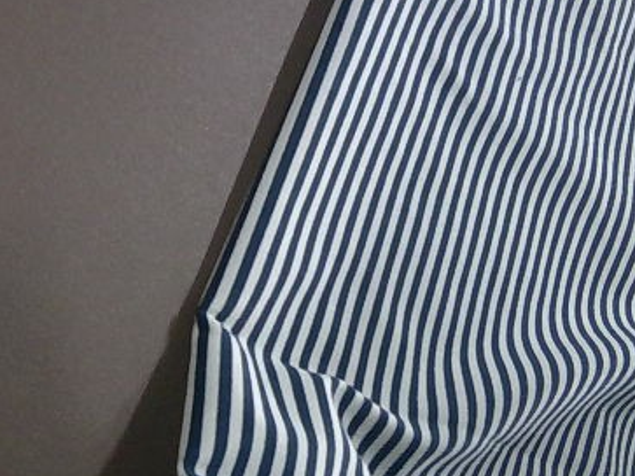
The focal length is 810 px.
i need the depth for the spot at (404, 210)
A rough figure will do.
Roughly 10 inches
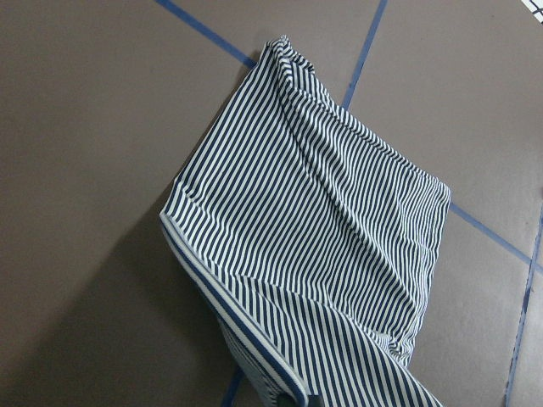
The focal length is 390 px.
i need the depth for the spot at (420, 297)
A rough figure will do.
Roughly 18 inches
